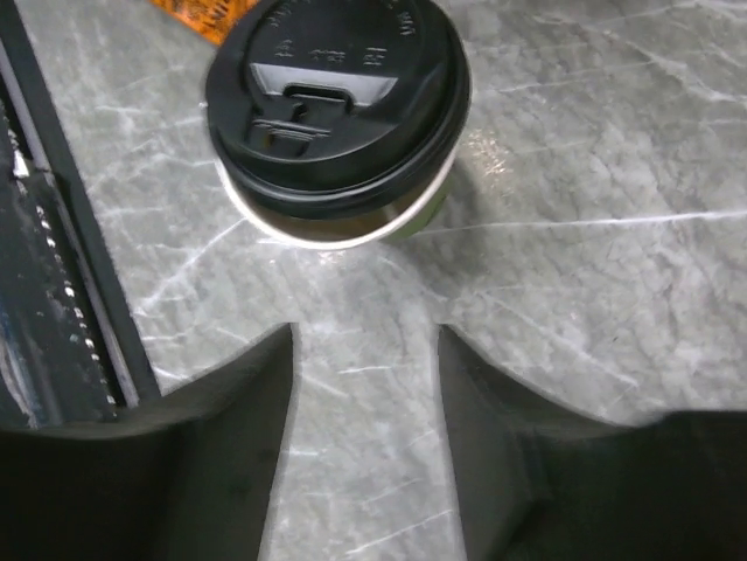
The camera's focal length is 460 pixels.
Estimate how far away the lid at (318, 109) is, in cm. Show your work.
Real size ~ 8.1 cm
Edges: (208, 109), (466, 109)
Apparent size = 466 - 208 = 258 px
Depth = focal length * real size / apparent size = 460 * 8.1 / 258 = 14.4 cm
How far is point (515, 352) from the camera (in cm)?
24.6
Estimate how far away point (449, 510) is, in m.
0.254
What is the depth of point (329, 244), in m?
0.154
